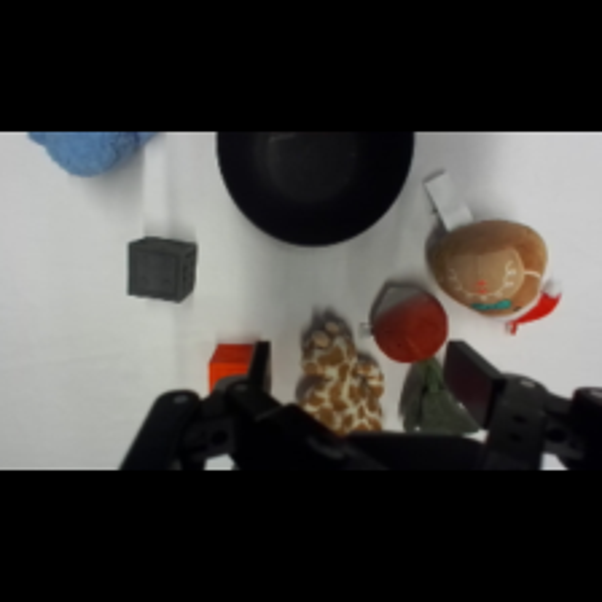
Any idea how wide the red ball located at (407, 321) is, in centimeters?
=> 8.2
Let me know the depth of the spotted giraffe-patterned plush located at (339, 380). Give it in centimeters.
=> 37.2
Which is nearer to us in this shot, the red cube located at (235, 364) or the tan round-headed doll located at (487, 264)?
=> tan round-headed doll
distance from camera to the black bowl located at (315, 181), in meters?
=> 0.355
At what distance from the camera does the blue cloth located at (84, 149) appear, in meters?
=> 0.275
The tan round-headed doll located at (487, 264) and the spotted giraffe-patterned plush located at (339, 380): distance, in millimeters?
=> 193
